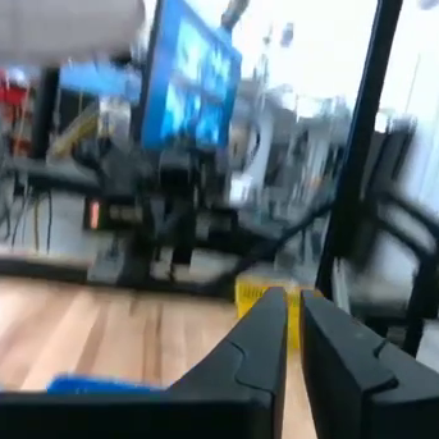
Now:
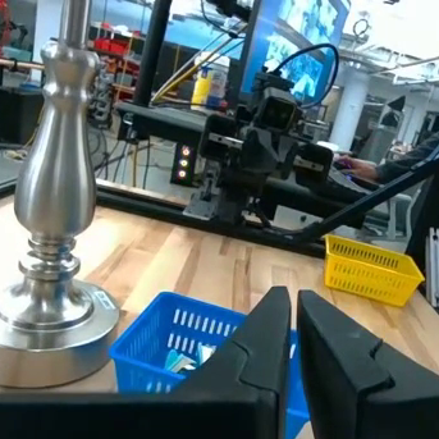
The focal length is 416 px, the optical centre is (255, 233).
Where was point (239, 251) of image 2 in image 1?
[150, 310]
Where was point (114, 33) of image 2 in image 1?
[9, 79]
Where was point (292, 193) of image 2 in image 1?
[207, 237]
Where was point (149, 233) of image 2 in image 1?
[49, 301]
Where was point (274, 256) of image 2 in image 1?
[187, 310]
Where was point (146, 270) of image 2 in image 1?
[46, 346]
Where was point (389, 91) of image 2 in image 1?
[293, 127]
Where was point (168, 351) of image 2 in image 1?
out of view
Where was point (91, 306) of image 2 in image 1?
out of view
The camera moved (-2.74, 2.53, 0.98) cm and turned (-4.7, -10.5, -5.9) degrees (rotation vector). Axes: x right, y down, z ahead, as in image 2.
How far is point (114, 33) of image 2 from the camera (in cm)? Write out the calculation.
In image 1: (9, 79)
Lens distortion: small
Without the rotation = (9, 79) rotated by (4.7, 10.5, 5.9) degrees = (114, 34)
Shift in y = 34 − 33 = 1 px, too small to triangulate
Depth ≈ 355.0 cm
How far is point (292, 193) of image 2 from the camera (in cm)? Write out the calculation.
In image 1: (207, 237)
Lens distortion: small
Without the rotation = (207, 237) rotated by (4.7, 10.5, 5.9) degrees = (285, 202)
Shift in y = 202 − 193 = 9 px, too small to triangulate
Depth ≈ 108.3 cm
